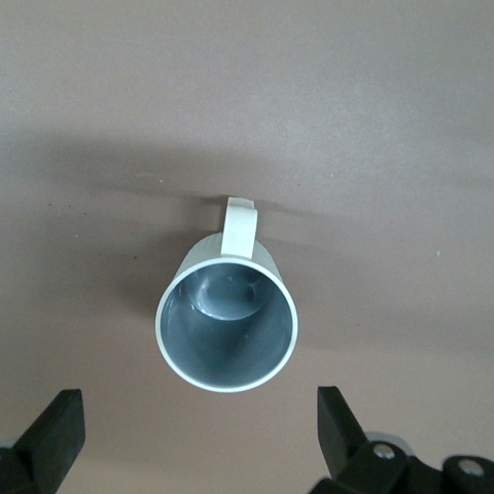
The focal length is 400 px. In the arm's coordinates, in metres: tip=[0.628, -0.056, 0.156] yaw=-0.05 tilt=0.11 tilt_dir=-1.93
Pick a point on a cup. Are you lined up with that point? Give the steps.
Cup: at (226, 313)
Spot straight below the gripper: (219, 278)
Offset right in the picture ≈ 0.007 m
Offset up in the picture ≈ -0.031 m
Picture right, in the arm's axes = (cos(yaw), sin(yaw)) = (cos(-0.05), sin(-0.05)) = (0.999, -0.050)
Picture up, in the arm's axes = (-sin(yaw), cos(yaw)) = (0.050, 0.999)
Move = offset right * picture right + offset up * picture up = 0.007 * (0.999, -0.050) + (-0.031) * (0.050, 0.999) = (0.005, -0.031) m
Target = tip + move = (0.628, -0.056) + (0.005, -0.031) = (0.633, -0.087) m
Length of the move = sqrt(0.005^2 + (-0.031)^2) = 0.031 m
Lined up (within 0.02 m)? 0.031 >= 0.02, so no
